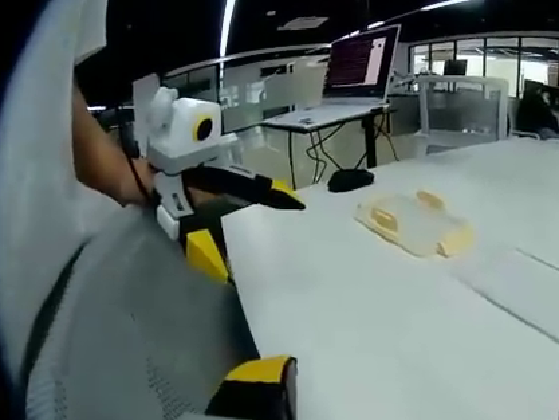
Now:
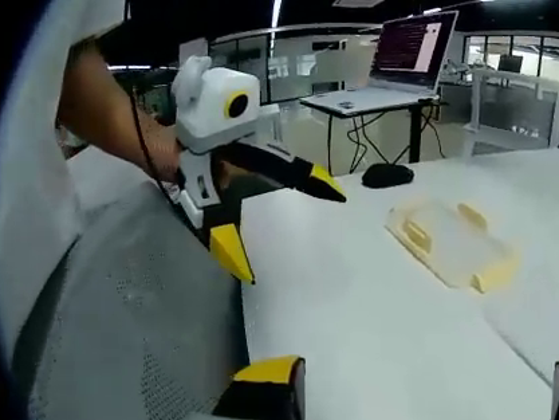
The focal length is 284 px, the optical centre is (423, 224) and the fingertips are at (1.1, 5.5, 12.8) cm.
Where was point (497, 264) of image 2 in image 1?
[457, 234]
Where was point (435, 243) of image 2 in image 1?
[400, 224]
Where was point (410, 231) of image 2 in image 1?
[378, 216]
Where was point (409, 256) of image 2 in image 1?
[378, 239]
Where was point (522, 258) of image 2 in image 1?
[480, 228]
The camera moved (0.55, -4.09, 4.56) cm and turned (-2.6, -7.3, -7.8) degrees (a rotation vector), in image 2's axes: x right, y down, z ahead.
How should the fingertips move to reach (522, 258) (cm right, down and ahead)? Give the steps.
In image 1: (480, 228)
Lens distortion: small
With the camera's turn undone = (480, 228) rotated by (2.6, 7.3, 7.8) degrees = (518, 226)
Parallax in y = 226 − 258 = -32 px
Pixels from centre = 226 − 224 = 2 px
Depth = (focal length × move down − pixels from centre × move ahead) ÷ parallax = (284 × (-4.09) − 2 × 4.56) ÷ (-32) = (-1161.56 − 9.12) ÷ (-32) = -1170.68 ÷ (-32) = 36.6 cm
Right of the camera ≈ 13.3 cm
Down from the camera ≈ 4.6 cm
Offset = (right, down, depth) − fingertips = (13.3, 4.6, 36.6) − (1.1, 5.5, 12.8) = (12.2, -0.9, 23.8) cm
Between the fingers? no
